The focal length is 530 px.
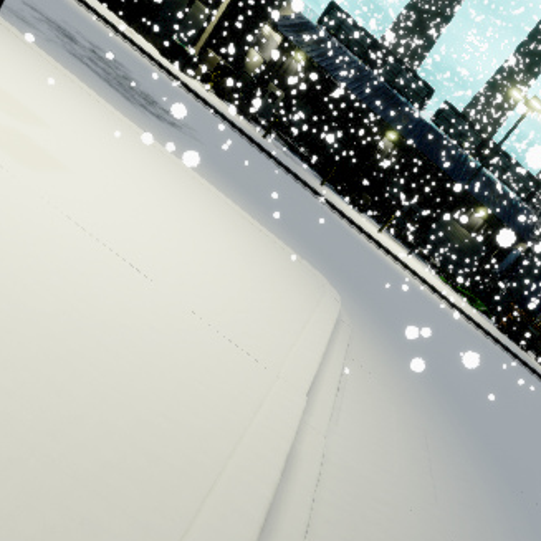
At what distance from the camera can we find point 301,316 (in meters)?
6.99

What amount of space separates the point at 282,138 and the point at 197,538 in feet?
134

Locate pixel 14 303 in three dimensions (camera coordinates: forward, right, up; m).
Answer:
(3.46, -1.53, -0.23)

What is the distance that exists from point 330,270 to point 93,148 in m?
6.42

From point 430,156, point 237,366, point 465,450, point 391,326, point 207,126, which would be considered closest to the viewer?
point 237,366

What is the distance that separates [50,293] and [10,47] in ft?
22.8

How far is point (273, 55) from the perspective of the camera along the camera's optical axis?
7947mm

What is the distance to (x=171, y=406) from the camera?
138 inches

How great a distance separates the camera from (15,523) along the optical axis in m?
2.16

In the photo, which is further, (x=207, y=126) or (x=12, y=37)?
(x=207, y=126)

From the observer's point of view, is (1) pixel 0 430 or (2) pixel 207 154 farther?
(2) pixel 207 154

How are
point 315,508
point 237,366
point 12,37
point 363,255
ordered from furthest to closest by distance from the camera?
point 363,255 → point 12,37 → point 237,366 → point 315,508

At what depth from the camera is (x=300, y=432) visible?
184 inches

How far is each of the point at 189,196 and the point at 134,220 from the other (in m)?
2.63

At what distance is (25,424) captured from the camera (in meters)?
2.66

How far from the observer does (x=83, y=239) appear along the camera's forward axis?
489cm

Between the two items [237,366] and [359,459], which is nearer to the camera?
[237,366]

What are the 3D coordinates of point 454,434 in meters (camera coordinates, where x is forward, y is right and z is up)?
(7.81, 2.91, -2.59)

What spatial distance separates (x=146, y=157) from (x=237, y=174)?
6679mm

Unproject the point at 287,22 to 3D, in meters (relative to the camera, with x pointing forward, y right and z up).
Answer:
(40.03, 1.51, 17.04)

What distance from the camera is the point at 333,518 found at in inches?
154

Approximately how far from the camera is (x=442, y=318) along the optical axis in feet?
62.2

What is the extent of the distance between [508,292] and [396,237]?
8893 mm
